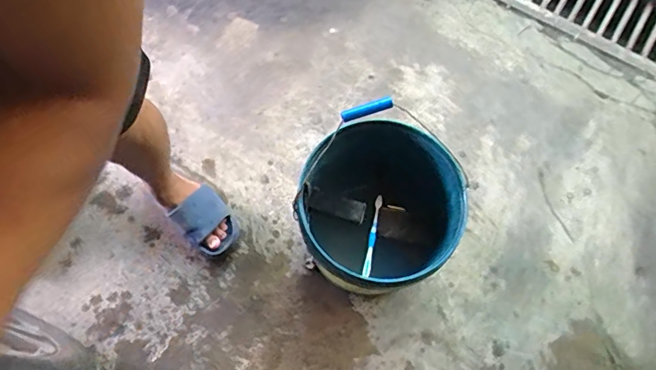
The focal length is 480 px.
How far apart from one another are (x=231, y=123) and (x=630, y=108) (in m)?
1.173

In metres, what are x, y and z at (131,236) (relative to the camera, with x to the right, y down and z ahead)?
(-0.485, 0.127, 1.183)

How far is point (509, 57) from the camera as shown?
1473 mm

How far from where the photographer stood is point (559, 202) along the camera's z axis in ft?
4.164

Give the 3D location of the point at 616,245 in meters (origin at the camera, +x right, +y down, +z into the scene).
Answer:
(0.710, 0.148, 1.178)

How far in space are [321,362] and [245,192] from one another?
0.445 metres

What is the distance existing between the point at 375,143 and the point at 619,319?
2.304ft

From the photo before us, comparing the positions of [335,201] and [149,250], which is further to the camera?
[149,250]

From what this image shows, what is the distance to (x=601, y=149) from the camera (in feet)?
4.346

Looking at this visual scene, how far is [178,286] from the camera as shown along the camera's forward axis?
1127 millimetres

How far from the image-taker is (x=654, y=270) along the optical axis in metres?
1.245

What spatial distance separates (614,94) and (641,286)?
595 millimetres

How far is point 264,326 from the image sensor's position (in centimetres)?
109.2

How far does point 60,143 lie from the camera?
0.318 metres

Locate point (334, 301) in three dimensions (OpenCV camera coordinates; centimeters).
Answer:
(1.5, 27.4, 112.1)

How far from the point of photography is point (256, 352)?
3.510 ft

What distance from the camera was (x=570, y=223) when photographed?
1.241 metres

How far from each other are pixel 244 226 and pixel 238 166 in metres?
0.170

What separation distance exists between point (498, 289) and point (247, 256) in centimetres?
60.4

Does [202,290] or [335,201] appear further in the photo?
[202,290]
